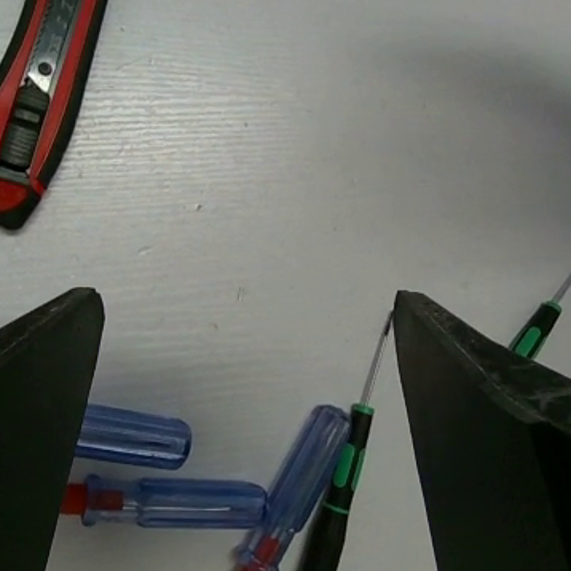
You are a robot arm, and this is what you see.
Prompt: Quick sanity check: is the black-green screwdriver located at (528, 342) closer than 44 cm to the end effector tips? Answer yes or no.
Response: yes

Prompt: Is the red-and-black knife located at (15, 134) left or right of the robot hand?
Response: Left, no doubt.

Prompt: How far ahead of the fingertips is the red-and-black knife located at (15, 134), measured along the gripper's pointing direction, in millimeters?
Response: 105 mm more.

